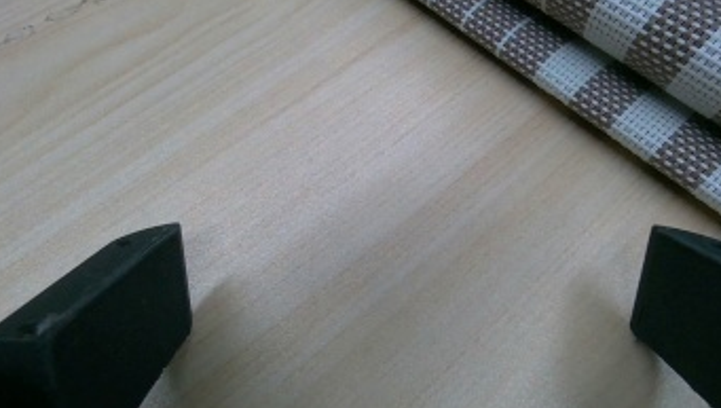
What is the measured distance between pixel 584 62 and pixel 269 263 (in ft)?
0.30

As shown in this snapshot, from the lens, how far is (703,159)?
0.333 feet

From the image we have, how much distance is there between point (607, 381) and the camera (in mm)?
91

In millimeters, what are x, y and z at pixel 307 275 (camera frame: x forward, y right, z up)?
(103, -12, -16)

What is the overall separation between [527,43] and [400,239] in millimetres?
62

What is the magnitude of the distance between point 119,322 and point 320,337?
4.2cm

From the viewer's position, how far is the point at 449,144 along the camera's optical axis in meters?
0.12

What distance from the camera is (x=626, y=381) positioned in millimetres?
91

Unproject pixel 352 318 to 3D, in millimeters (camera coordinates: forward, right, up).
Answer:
(98, -2, -25)

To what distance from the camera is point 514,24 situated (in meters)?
0.12

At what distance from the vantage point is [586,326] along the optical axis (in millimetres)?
96

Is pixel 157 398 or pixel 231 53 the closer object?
pixel 157 398

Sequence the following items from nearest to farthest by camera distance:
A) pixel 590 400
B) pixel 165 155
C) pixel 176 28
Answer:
pixel 590 400 < pixel 165 155 < pixel 176 28

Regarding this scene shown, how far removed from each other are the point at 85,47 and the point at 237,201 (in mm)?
72

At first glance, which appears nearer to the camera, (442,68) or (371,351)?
(371,351)

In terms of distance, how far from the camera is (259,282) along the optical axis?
10.3 centimetres

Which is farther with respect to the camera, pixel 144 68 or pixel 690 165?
pixel 144 68

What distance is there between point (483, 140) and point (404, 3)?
0.05 metres

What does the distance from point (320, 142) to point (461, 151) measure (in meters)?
0.04

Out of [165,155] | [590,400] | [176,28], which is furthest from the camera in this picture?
[176,28]

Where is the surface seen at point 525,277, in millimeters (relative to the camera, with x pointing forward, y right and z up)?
(101, 37, -17)

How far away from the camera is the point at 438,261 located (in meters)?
0.10

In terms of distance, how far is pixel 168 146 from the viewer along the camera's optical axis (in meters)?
0.12
